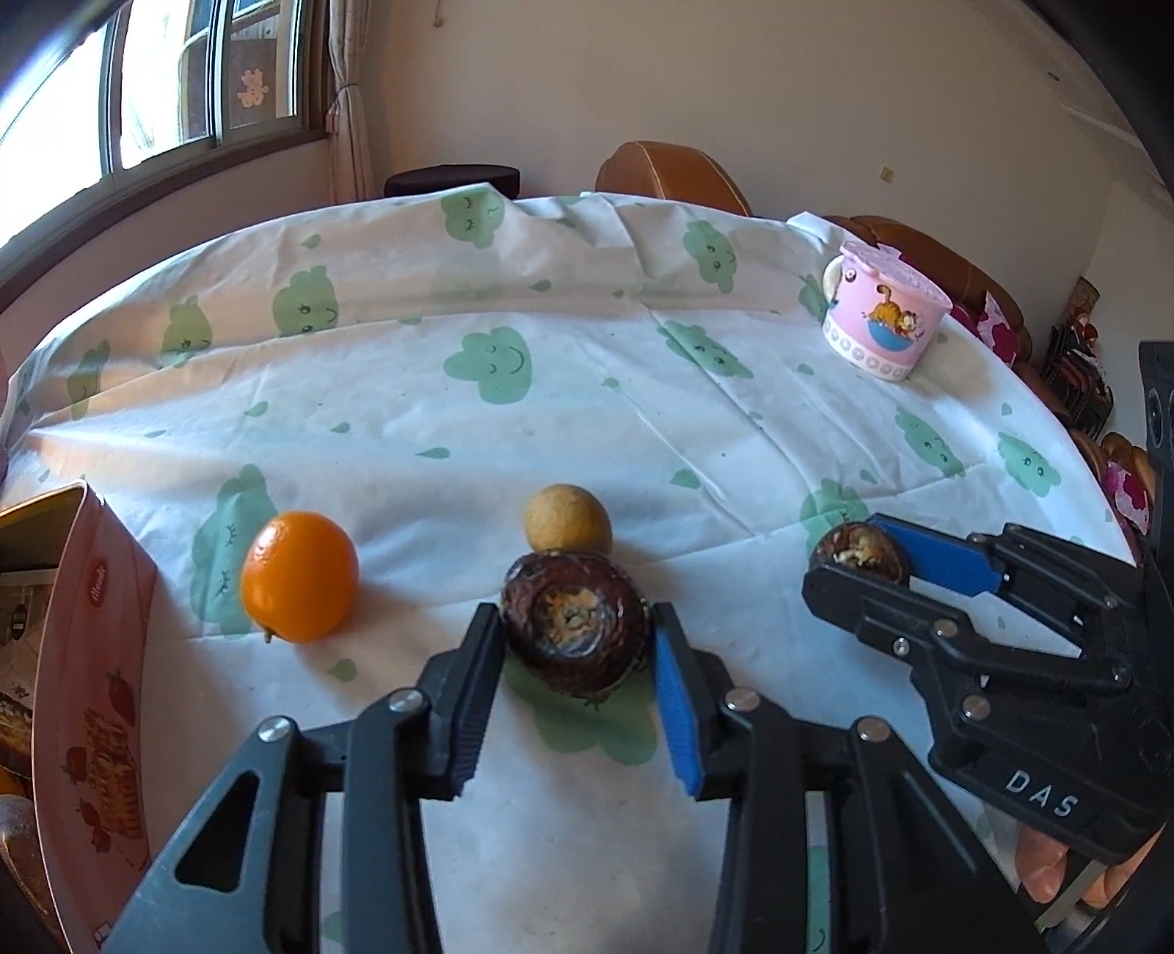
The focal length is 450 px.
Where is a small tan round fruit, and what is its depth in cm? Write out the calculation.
Pixel: (567, 518)
Edge pixels: (524, 516), (609, 521)
Size in pixels = sqrt((609 - 524)^2 + (521 - 516)^2) = 85 px
Actual size ≈ 2.6 cm
Depth = focal length * actual size / size in pixels = 450 * 2.6 / 85 = 13.8 cm
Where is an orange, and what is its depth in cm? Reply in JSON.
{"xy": [299, 577], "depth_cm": 10.3}
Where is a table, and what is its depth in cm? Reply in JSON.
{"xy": [551, 368], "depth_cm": 21.6}
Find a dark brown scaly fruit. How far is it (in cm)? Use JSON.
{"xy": [577, 621], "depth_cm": 10.7}
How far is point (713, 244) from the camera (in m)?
0.29
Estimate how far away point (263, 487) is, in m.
0.15
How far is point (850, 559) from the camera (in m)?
0.12
